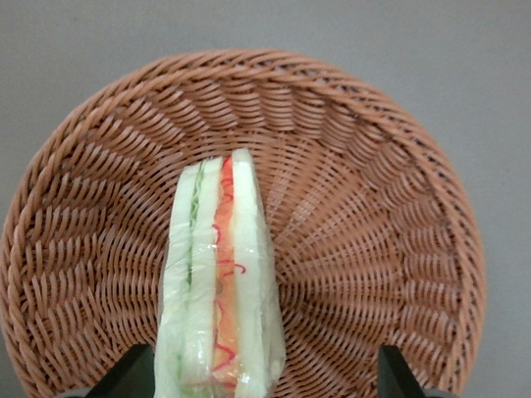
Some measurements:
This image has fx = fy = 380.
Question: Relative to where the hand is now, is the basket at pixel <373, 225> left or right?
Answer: I'm going with right.

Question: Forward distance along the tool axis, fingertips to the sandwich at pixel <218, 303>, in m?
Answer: Close to 0.015 m.

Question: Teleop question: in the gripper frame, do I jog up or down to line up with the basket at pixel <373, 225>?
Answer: You'd move up.

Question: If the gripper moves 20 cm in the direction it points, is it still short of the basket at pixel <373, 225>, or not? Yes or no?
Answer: no

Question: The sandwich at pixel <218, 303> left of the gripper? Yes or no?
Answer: yes

